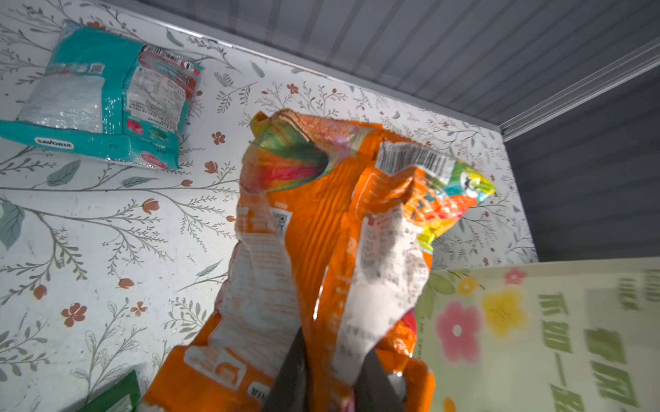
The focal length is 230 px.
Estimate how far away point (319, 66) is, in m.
0.415
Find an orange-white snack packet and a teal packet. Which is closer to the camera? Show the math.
Orange-white snack packet: at (351, 196), depth ≈ 8.2 cm
Teal packet: at (106, 106), depth ≈ 22.2 cm
Depths: 8.2 < 22.2
Closer: orange-white snack packet
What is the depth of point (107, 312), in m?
0.213
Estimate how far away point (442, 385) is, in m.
0.261
